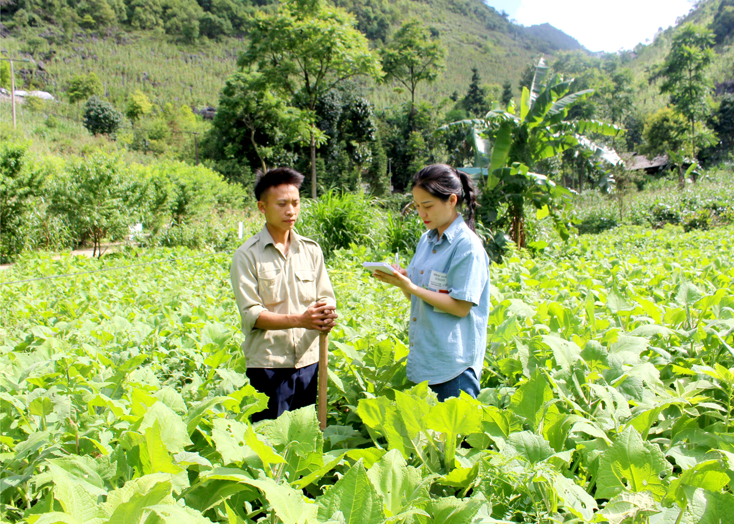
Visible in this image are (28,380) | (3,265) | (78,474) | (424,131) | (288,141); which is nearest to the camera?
(78,474)

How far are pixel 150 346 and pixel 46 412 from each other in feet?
4.50

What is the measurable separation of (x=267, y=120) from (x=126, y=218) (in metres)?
17.8

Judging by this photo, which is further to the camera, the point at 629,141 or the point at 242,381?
the point at 629,141

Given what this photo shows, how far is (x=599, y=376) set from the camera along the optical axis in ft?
5.30

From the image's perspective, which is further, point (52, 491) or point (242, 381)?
point (242, 381)

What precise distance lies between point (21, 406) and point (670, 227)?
12.8 meters

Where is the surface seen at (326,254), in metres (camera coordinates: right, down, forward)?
(-0.71, -0.13, 8.42)

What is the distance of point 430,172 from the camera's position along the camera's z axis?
196 centimetres

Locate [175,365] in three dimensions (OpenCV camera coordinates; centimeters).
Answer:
(-108, 59, 267)

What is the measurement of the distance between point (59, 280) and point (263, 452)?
20.1ft

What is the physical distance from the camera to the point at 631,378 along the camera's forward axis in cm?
163

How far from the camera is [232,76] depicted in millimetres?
27797

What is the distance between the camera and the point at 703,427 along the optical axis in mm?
1652

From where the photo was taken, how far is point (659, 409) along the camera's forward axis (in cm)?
134

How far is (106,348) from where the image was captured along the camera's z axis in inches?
107

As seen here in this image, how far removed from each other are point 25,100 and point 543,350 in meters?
54.0

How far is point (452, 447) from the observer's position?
4.42ft

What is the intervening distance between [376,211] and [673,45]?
2964 centimetres

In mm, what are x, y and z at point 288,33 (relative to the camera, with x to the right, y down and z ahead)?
(-3830, -11117, 23078)

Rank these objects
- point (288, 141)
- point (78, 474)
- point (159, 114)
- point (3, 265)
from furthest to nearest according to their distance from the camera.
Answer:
point (159, 114)
point (288, 141)
point (3, 265)
point (78, 474)

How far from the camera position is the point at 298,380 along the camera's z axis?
7.18 ft

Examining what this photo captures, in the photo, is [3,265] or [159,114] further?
[159,114]
